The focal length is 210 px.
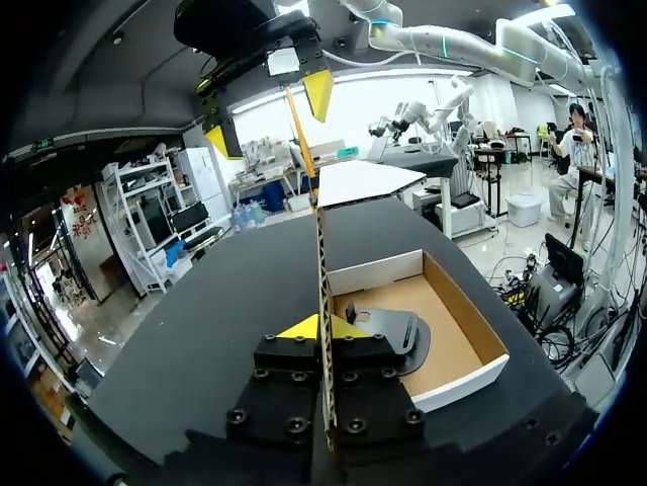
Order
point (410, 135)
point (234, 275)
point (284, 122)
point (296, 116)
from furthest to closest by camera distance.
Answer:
point (284, 122) > point (410, 135) > point (296, 116) > point (234, 275)

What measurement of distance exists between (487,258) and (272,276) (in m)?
1.624

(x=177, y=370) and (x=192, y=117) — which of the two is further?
(x=192, y=117)

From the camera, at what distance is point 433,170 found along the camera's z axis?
122.6 centimetres

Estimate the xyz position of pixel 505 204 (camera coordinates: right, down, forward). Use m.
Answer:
(2.137, -0.402, 1.832)

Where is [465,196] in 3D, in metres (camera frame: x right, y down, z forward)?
(1.243, -0.365, 1.577)

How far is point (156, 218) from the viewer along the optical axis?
7.961ft

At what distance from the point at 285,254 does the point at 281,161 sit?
4.613 m

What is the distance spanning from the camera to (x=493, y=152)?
1331 mm

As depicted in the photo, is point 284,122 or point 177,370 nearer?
point 177,370

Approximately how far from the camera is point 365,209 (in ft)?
2.048

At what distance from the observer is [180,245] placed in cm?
139.2

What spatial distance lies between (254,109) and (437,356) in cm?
534.2

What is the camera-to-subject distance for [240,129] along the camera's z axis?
4334 mm

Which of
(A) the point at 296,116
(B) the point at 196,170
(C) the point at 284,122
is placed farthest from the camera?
(C) the point at 284,122

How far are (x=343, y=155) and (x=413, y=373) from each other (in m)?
4.598

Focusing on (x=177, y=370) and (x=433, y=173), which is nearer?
(x=177, y=370)

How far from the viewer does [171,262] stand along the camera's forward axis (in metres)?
1.385

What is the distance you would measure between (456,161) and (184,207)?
12.540ft

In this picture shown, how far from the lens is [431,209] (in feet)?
6.198

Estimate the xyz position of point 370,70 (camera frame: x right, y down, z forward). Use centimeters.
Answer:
(99.8, -369.2, 356.6)

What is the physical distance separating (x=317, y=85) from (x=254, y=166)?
5.096 metres

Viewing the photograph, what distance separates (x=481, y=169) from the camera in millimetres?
3207
